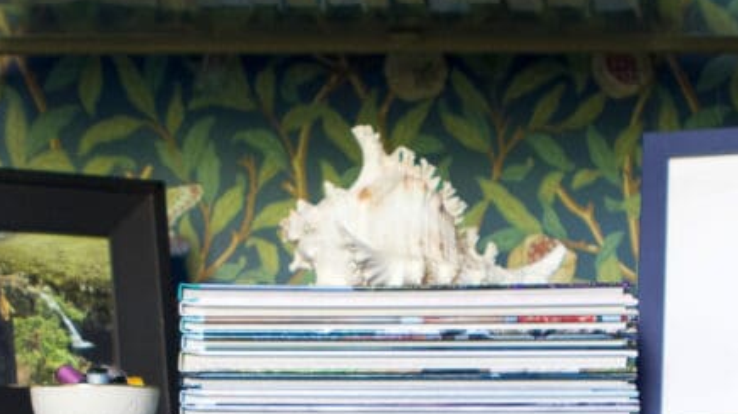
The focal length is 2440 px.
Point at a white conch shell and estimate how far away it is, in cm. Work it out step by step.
Pixel: (397, 229)
Edges: (296, 207), (557, 267)
Size in the image = sqrt((557 - 296)**2 + (267 - 207)**2) = 268 px
Physical size ~ 17.7 cm
Depth = focal length * physical size / size in the image = 2440 * 17.7 / 268 = 161.1 cm
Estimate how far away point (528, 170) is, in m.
1.799
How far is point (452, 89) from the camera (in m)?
1.801
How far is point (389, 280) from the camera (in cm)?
160.8
